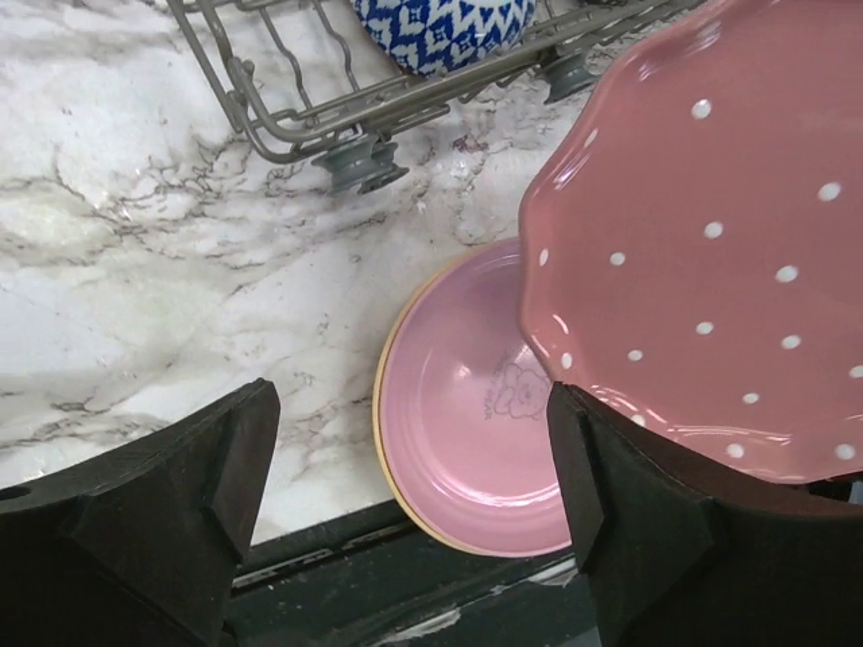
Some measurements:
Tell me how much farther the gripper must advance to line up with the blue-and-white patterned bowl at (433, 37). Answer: 8.2 in
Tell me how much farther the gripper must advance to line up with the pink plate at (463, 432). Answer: 3.3 in
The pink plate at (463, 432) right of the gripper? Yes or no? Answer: yes
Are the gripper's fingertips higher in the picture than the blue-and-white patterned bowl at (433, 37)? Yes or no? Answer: no
